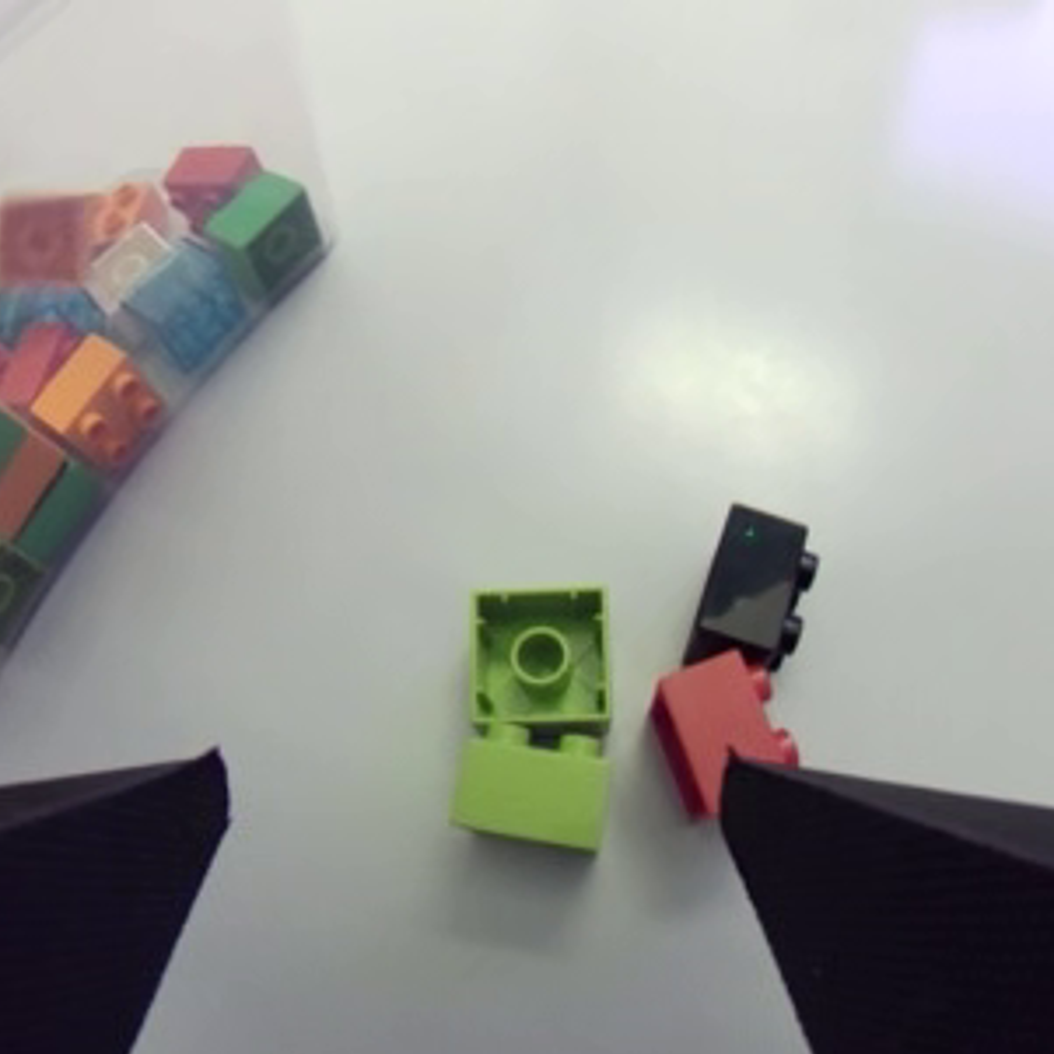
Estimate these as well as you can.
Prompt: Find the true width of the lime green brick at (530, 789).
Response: 1.9 cm wide.

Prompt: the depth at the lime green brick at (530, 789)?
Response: About 15.9 cm from the camera.

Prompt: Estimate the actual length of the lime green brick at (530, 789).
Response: That's around 3.0 cm.

